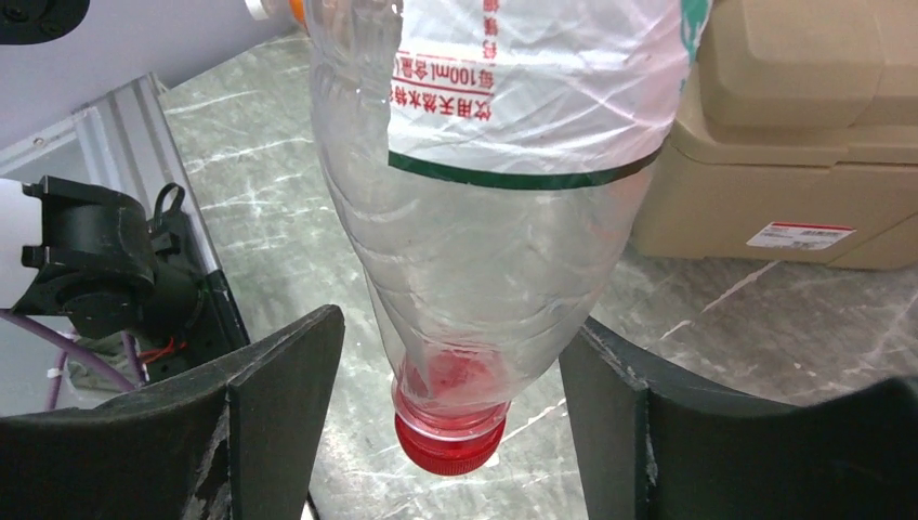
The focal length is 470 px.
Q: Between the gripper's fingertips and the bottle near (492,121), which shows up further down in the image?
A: the gripper's fingertips
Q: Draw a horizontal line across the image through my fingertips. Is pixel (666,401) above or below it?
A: below
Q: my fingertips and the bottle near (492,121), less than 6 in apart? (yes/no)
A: yes
